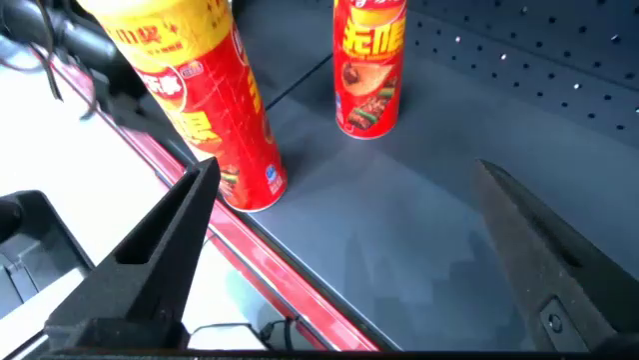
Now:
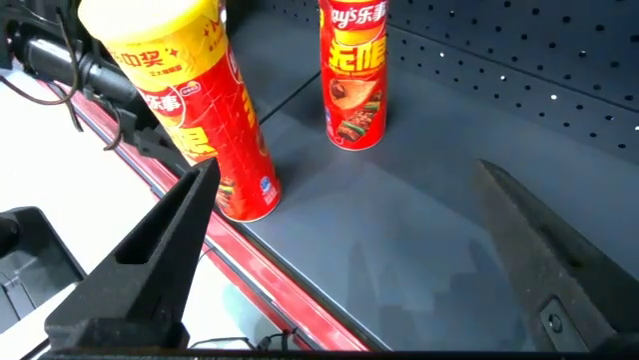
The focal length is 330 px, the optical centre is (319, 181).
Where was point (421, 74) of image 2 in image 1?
[437, 60]
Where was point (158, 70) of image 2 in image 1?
[156, 48]
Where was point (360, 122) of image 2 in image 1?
[373, 109]
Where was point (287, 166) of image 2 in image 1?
[293, 154]
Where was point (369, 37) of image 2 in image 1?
[389, 18]
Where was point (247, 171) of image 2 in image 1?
[252, 159]
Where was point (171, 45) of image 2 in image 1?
[170, 20]
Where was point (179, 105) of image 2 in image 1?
[179, 88]
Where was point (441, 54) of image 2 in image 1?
[458, 38]
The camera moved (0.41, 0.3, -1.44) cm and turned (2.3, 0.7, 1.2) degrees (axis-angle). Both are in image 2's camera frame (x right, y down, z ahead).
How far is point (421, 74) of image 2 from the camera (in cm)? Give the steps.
Match in image 1: (437, 60)
Lens distortion: small
With the camera's turn undone = (437, 60) rotated by (-2.3, -0.7, -1.2) degrees = (429, 73)
Shift in x = 429 - 421 = 8 px, too small to triangulate
Depth: about 41.1 cm
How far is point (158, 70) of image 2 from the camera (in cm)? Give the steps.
Match in image 1: (156, 48)
Lens distortion: small
With the camera's turn undone = (156, 48) rotated by (-2.3, -0.7, -1.2) degrees = (151, 66)
Shift in x = 151 - 158 = -7 px, too small to triangulate
Depth: about 16.4 cm
